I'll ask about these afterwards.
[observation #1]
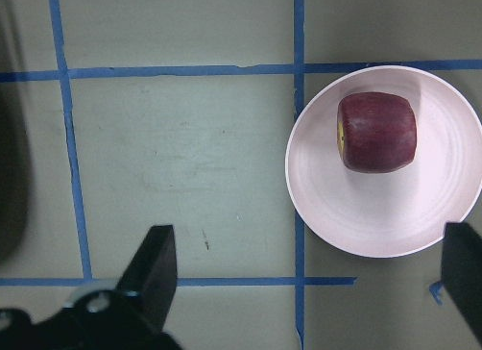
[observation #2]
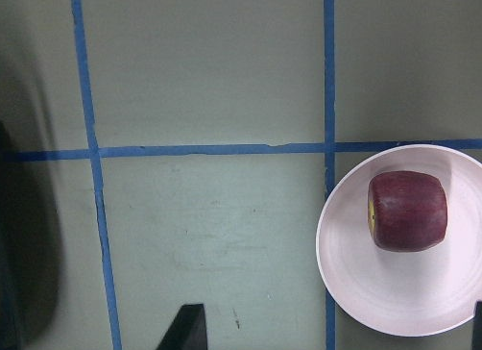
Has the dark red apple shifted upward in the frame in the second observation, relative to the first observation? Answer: no
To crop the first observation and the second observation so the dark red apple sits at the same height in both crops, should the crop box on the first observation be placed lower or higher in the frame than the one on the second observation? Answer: higher
